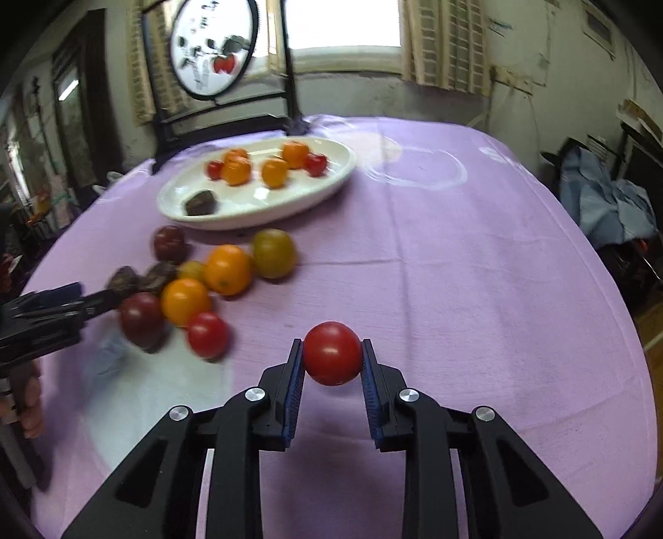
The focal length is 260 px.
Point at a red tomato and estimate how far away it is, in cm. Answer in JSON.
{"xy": [332, 348], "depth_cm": 10.7}
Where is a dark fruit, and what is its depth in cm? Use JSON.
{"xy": [141, 319], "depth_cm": 13.9}
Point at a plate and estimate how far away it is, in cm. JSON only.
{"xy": [295, 199], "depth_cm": 21.3}
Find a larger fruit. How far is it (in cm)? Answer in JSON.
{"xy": [228, 268], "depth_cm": 17.2}
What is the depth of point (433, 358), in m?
0.143
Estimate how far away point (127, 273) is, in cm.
18.8
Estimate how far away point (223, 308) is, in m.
0.180
